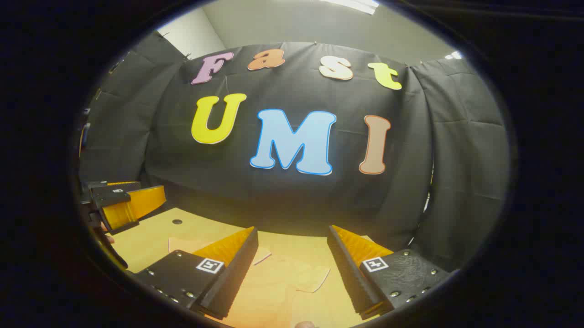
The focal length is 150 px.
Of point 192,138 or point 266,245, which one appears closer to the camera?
point 266,245

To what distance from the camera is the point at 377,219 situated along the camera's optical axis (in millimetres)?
606

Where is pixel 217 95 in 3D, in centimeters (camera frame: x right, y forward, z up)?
(-40.3, 62.8, 44.5)

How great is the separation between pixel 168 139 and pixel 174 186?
0.307 m

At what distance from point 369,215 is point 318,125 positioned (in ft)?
1.779

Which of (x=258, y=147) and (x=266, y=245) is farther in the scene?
(x=258, y=147)

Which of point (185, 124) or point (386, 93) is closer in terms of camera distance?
point (386, 93)

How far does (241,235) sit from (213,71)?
41.49 inches

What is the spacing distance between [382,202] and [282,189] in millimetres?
491

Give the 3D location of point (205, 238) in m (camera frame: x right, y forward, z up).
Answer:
(-0.336, 0.432, -0.308)

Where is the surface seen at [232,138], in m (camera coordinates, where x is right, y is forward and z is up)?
(-0.271, 0.607, 0.152)

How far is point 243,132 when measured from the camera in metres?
0.605

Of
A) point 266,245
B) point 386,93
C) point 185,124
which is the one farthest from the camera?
point 185,124

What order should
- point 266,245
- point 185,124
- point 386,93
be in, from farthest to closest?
1. point 185,124
2. point 386,93
3. point 266,245

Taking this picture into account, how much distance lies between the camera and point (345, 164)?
1.914ft

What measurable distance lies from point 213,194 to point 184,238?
288mm

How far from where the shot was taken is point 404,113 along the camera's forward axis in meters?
0.542

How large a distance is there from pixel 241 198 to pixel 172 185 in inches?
16.54

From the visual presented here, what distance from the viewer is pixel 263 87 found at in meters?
0.607

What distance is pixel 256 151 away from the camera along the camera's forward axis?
60.1 cm

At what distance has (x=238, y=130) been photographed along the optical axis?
1.989 ft

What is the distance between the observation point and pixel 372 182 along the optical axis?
0.593 metres

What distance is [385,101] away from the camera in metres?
0.548
